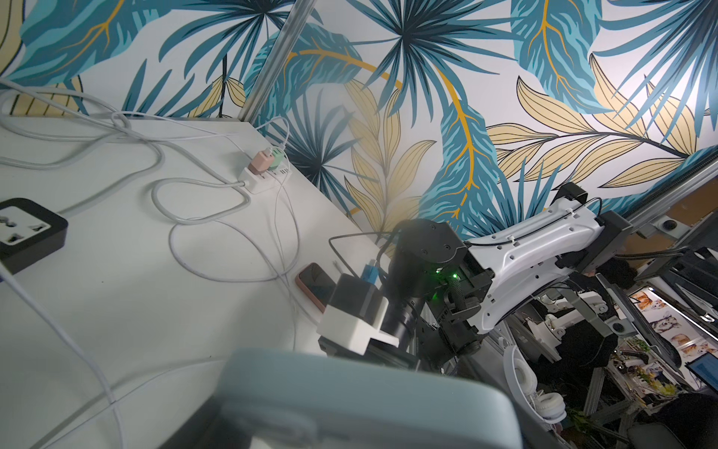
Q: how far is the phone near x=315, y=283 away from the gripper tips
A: 41.2 cm
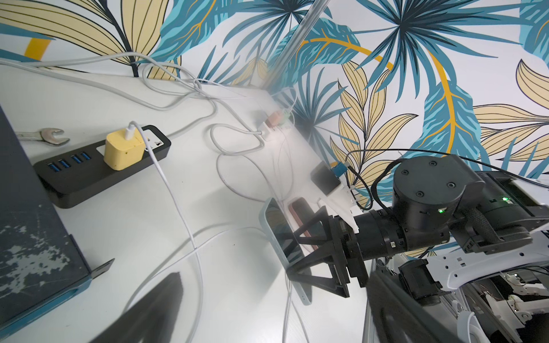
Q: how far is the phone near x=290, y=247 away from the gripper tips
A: 21.9 cm
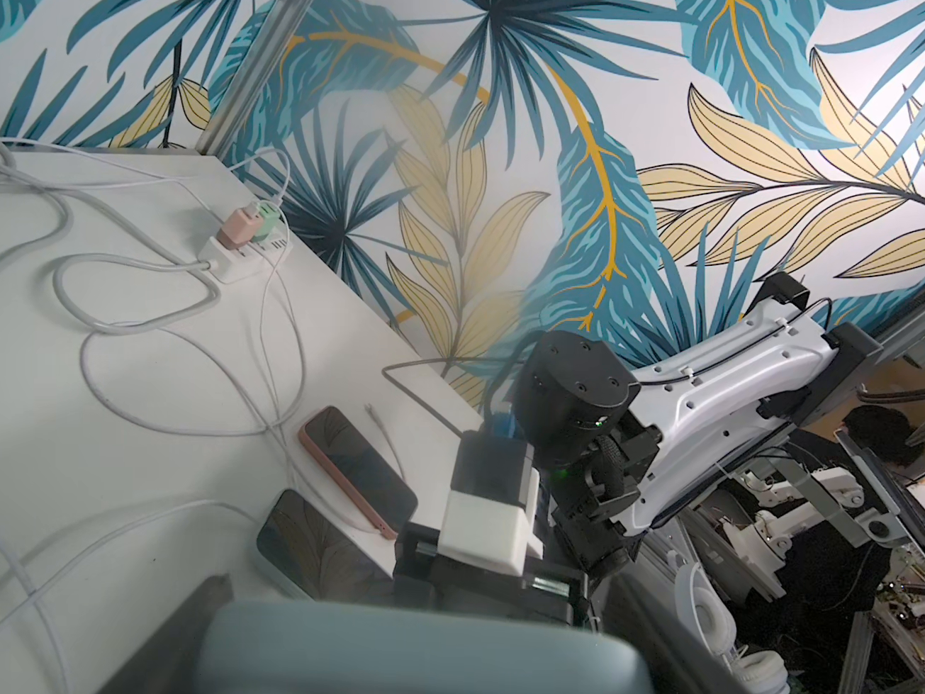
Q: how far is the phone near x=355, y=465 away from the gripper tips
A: 44.5 cm
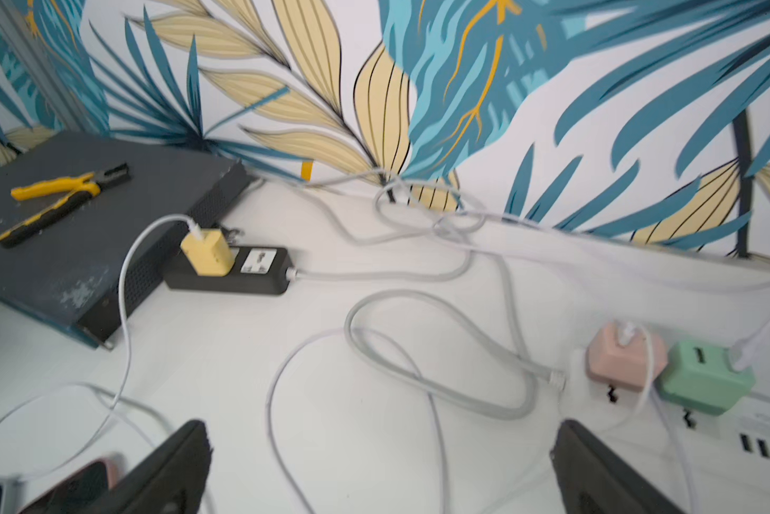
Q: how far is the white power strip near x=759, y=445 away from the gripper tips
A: 32.4 cm
